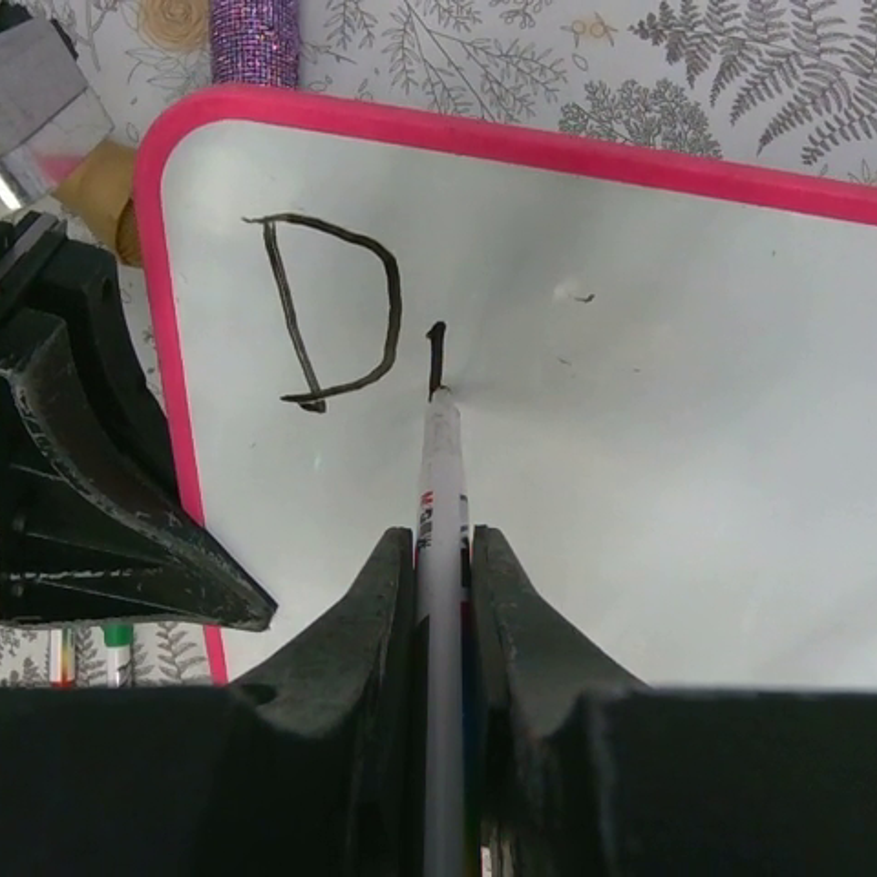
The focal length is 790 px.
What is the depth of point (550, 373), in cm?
17.9
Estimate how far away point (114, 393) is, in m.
0.21
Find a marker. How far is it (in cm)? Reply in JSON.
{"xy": [119, 662], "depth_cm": 34.5}
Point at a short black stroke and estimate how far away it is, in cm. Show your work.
Pixel: (313, 401)
Edges: (284, 315), (401, 290)
Span in the image = sqrt((401 - 284)^2 + (315 - 290)^2) = 120 px
Actual span: about 2.8 cm
Distance from the camera = focal length * actual span / span in the image = 790 * 2.8 / 120 = 18.4 cm
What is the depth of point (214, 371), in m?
0.19
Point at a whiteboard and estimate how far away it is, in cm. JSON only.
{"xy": [841, 430], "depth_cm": 17.8}
